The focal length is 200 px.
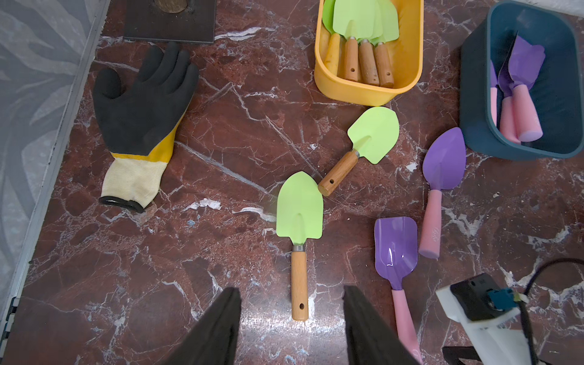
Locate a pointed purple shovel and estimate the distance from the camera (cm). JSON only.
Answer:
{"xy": [444, 161], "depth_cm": 35.2}

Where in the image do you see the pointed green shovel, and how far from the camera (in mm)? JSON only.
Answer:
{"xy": [300, 214], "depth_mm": 318}

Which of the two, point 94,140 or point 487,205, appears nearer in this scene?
point 94,140

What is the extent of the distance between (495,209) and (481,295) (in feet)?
0.80

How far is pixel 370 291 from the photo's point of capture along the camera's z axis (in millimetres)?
312

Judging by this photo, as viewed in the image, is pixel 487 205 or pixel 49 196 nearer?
pixel 49 196

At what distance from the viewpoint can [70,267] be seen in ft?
0.92

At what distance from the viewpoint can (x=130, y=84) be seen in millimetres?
328

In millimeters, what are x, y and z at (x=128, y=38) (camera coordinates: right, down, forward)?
(-268, -220, 336)

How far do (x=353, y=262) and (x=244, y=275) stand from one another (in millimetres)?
167

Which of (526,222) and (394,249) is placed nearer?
(394,249)

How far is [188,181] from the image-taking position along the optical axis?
0.31 meters

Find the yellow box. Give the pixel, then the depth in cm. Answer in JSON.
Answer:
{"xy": [363, 94], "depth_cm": 31.2}

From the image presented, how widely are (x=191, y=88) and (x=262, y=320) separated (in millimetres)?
334

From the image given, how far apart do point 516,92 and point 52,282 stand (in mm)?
775

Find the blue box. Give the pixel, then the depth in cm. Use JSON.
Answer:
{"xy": [474, 132], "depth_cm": 33.6}

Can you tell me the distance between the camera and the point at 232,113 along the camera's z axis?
0.34m

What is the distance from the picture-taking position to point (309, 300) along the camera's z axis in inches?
11.88

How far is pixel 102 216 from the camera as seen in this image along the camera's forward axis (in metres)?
0.29

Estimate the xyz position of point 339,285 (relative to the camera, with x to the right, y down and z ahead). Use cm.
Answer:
(7.3, 14.6, 30.9)

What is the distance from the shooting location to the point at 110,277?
283 mm

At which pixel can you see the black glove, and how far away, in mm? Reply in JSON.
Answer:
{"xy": [142, 104], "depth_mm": 287}
